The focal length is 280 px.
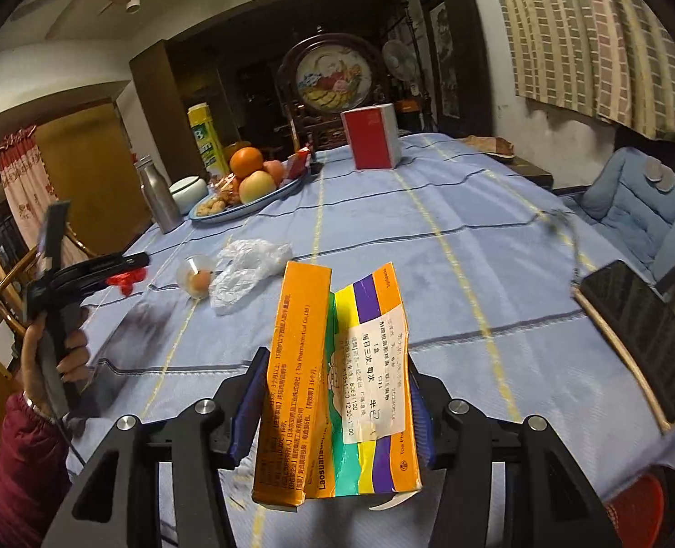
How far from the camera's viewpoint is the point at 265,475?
0.248 ft

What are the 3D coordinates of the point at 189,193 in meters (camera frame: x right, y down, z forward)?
(-0.411, -0.228, 0.682)

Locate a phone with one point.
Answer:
(637, 333)

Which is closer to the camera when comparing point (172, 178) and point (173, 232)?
point (173, 232)

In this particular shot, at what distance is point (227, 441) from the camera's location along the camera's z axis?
60 millimetres

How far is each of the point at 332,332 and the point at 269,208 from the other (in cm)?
43.6

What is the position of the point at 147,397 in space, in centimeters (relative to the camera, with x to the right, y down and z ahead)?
(-19.3, 12.3, 21.4)

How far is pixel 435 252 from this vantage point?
0.301 m

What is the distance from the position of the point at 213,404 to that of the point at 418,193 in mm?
445

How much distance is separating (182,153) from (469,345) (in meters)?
2.683

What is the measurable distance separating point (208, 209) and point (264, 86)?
4.914 m

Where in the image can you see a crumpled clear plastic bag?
(246, 269)

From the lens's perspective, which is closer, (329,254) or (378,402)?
(378,402)

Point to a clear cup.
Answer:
(196, 278)

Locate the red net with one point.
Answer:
(127, 282)

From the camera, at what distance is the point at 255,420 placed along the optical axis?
81 mm

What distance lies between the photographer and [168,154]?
207.8 centimetres

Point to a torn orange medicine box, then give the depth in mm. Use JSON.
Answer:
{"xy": [296, 360], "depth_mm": 101}

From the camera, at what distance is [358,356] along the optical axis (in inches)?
4.39

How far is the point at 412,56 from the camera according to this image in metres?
1.845

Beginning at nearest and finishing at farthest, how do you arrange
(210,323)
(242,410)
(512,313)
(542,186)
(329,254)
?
1. (242,410)
2. (512,313)
3. (210,323)
4. (329,254)
5. (542,186)

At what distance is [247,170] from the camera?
21.61 inches
